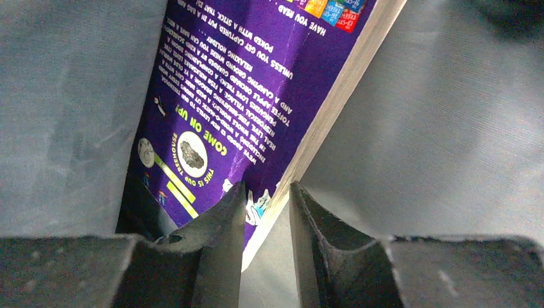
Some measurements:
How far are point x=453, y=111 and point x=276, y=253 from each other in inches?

5.3 in

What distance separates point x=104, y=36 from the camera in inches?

5.1 in

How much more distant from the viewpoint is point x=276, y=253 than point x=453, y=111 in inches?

2.8 in

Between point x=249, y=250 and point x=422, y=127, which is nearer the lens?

point x=422, y=127

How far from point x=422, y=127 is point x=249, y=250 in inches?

4.4 in

